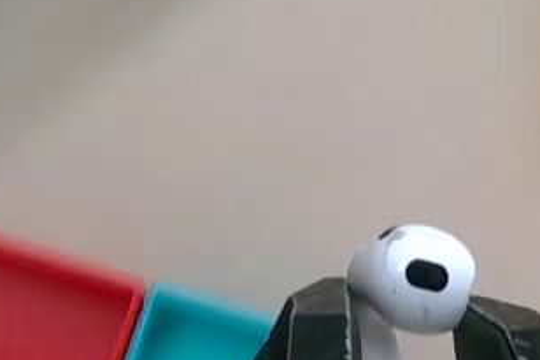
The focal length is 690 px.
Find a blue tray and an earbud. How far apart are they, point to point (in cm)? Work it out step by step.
Blue tray: at (195, 346), depth: about 20.5 cm
Earbud: at (412, 276), depth: about 9.4 cm
Offset in the image plane: about 6.0 cm
Depth offset = 20.5 - 9.4 = 11.1 cm
Distance = sqrt(offset in the image plane^2 + depth offset^2) = sqrt(6.0^2 + 11.1^2) = 12.6 cm
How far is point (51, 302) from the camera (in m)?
0.20
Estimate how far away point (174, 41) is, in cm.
23.1
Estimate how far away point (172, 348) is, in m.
0.20
